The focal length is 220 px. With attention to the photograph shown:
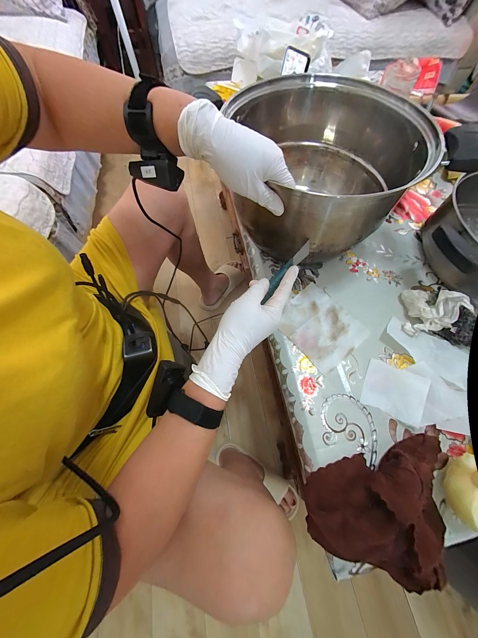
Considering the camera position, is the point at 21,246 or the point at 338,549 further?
the point at 338,549

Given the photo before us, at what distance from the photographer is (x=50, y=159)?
2.243 feet

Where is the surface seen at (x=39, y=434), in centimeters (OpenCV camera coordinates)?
(-17.4, 10.1, 20.6)

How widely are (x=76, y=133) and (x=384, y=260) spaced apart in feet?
1.77

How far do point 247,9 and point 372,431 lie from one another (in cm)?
174.9

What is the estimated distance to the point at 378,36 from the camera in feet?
3.48

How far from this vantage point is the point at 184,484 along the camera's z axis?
23.7cm

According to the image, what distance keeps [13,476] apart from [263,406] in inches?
25.31

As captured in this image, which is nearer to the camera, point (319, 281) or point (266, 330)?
point (266, 330)

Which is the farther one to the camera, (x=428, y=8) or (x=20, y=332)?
(x=428, y=8)

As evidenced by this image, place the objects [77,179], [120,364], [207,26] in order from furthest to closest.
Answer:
[207,26] → [77,179] → [120,364]

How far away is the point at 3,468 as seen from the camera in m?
0.18

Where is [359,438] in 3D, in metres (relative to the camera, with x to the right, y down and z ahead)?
(0.172, 0.169, 0.319)

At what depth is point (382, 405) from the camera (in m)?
0.33

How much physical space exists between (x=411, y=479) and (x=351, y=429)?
3.06 inches

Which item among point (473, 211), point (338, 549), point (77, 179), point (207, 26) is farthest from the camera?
point (207, 26)

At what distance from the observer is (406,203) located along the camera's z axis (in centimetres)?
50.6

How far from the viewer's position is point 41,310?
0.708ft

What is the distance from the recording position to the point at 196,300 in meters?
0.90

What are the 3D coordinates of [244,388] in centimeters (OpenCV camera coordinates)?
(2.3, 23.9, 78.6)

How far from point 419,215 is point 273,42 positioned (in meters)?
0.56

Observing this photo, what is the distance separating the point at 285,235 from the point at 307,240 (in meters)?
0.04

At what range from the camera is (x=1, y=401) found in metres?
0.17
